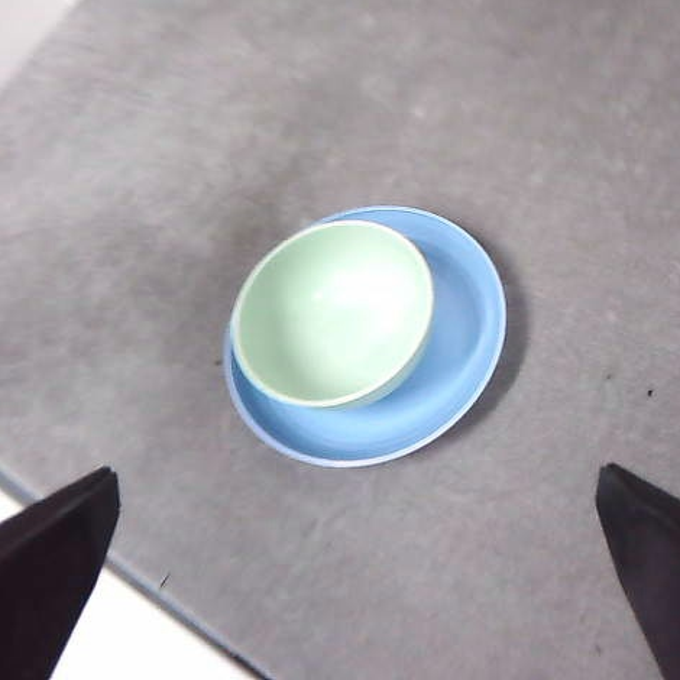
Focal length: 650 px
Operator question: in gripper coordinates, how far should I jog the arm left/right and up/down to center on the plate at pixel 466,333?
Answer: 7.3 cm right, 8.7 cm down
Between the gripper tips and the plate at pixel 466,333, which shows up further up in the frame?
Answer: The plate at pixel 466,333
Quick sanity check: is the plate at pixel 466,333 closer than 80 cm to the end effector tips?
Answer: Yes
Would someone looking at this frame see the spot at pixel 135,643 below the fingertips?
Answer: Yes
